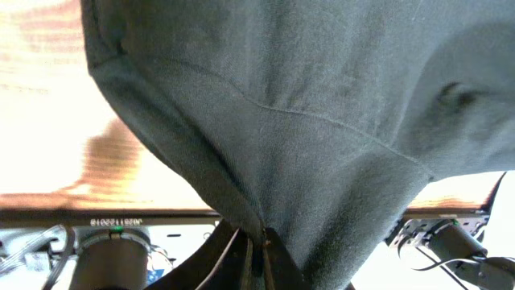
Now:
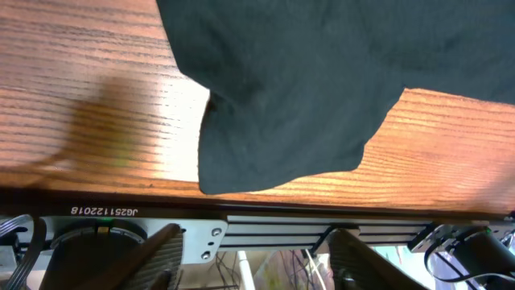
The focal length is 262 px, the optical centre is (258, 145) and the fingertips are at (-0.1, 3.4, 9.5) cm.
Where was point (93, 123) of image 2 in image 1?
[105, 154]
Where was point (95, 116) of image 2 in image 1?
[105, 148]
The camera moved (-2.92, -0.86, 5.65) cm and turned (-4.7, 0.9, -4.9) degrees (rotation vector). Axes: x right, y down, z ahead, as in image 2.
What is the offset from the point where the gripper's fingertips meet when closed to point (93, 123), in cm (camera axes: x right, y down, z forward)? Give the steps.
Match in image 1: (105, 154)
Lens distortion: small
With the camera's turn undone = (105, 154) rotated by (4.7, -0.9, 4.9) degrees = (100, 119)
Parallax in x = 100 - 93 = 7 px, too small to triangulate
Depth by eye ≈ 17.7 cm
Right of the camera ≈ -11.3 cm
Down from the camera ≈ -1.5 cm
From the fingertips = (right, down, depth) - fingertips = (-11.3, -1.5, 17.7) - (-0.1, 3.4, 9.5) = (-11.2, -4.9, 8.2) cm
Between the fingers? no
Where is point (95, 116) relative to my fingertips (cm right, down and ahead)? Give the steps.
Match in image 1: (105, 148)
Lens distortion: small
With the camera's turn undone = (105, 148) rotated by (4.7, -0.9, 4.9) degrees = (100, 113)
Parallax in x = 100 - 95 = 5 px, too small to triangulate
Depth by eye ≈ 17.4 cm
Right of the camera ≈ -11.0 cm
Down from the camera ≈ -2.0 cm
From the fingertips = (right, down, depth) - fingertips = (-11.0, -2.0, 17.4) - (-0.1, 3.4, 9.5) = (-10.9, -5.4, 7.9) cm
Between the fingers? no
